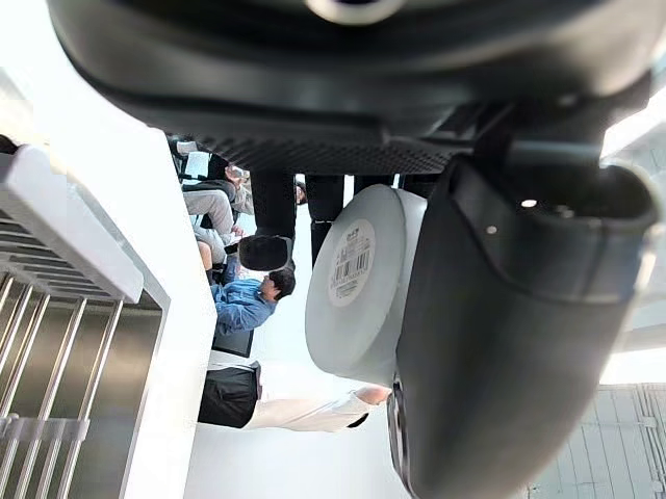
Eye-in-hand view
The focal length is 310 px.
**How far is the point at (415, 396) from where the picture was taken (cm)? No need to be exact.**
6 cm.

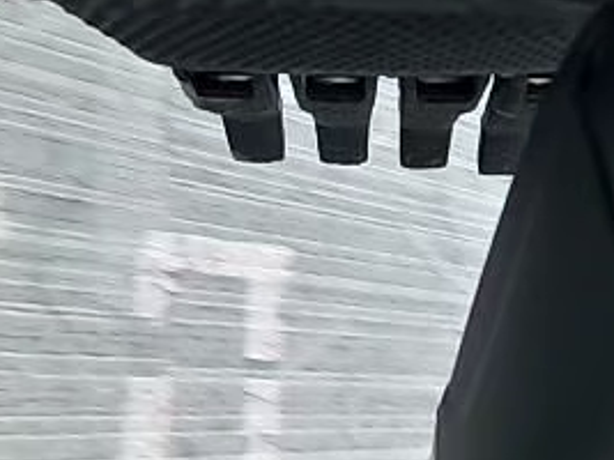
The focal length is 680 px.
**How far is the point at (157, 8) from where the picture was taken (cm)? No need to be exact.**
8 cm.

